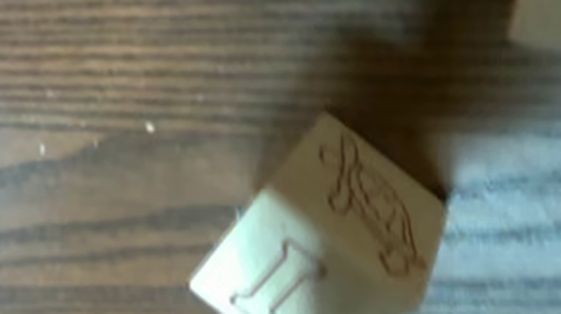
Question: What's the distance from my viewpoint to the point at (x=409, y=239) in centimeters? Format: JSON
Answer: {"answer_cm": 10.7}

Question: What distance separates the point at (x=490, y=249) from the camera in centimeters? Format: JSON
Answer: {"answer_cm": 11.9}

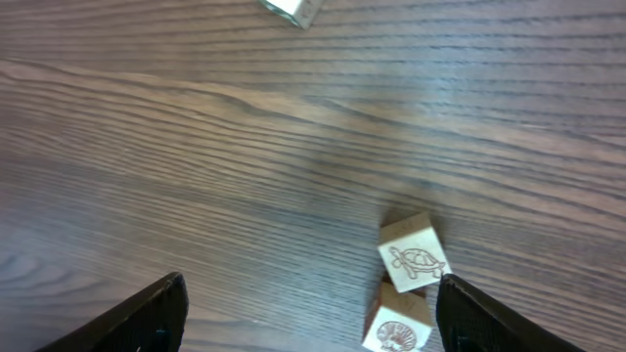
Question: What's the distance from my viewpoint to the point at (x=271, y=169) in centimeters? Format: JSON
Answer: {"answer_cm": 20.8}

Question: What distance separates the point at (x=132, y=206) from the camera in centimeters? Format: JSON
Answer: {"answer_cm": 23.8}

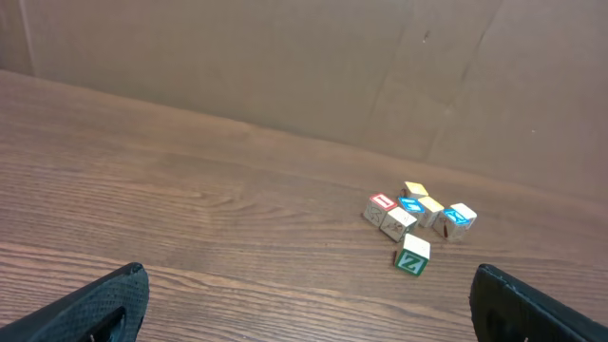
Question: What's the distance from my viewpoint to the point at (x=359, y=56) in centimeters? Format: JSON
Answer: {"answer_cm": 55.6}

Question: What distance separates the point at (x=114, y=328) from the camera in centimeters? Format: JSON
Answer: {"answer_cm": 8.3}

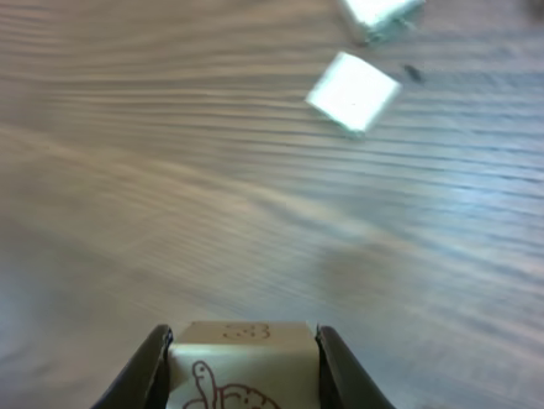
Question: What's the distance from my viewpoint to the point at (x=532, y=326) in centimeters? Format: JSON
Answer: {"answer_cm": 20.6}

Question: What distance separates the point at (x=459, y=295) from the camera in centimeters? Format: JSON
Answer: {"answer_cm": 21.5}

